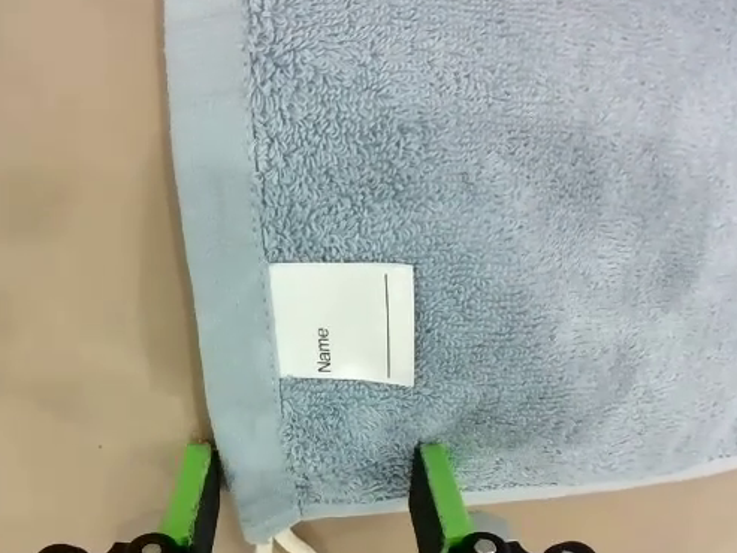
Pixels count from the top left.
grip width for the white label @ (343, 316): 1.3 inches.
